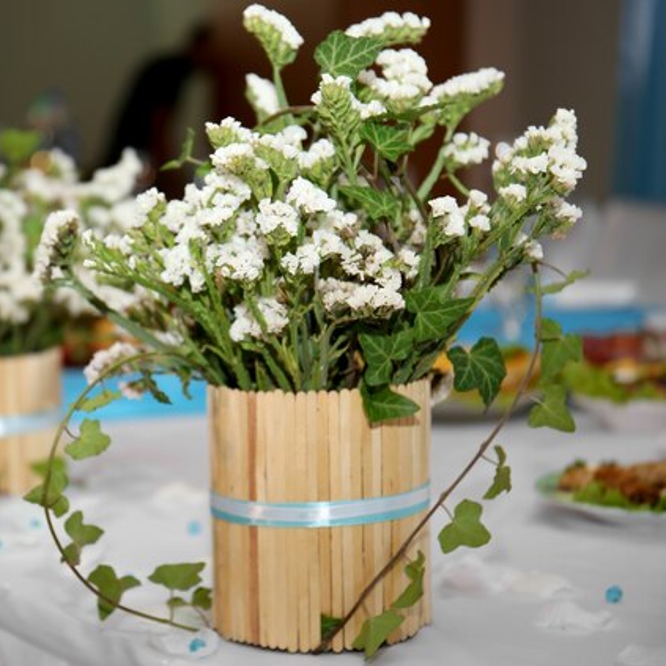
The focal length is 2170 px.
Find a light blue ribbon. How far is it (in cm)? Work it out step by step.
Position in the image: (320, 510)
Edge pixels: (211, 514), (429, 504)
Size in the image = √((429 - 211)² + (514 - 504)²) = 218 px
Real size ≈ 10.7 cm
Distance from the camera = focal length × real size / size in the image = 2170 × 10.7 / 218 = 106.5 cm
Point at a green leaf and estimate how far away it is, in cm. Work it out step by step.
Position in the image: (345, 54)
Edge pixels: (314, 59), (381, 49)
Size in the image = √((381 - 314)² + (59 - 49)²) = 68 px
Real size ≈ 3.2 cm
Distance from the camera = focal length × real size / size in the image = 2170 × 3.2 / 68 = 102.1 cm
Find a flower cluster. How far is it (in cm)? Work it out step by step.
Position in the image: (334, 222)
Edge pixels: (117, 317), (570, 114)
Size in the image = √((570 - 117)² + (317 - 114)²) = 496 px
Real size ≈ 24.0 cm
Distance from the camera = focal length × real size / size in the image = 2170 × 24.0 / 496 = 105.0 cm
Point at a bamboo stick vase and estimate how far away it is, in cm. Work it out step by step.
Position in the image: (312, 510)
Edge pixels: (287, 649), (334, 394)
Size in the image = √((334 - 287)² + (649 - 394)²) = 259 px
Real size ≈ 12.7 cm
Distance from the camera = focal length × real size / size in the image = 2170 × 12.7 / 259 = 106.4 cm
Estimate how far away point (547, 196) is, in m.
1.02
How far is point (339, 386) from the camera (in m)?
1.09
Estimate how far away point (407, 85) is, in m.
1.04
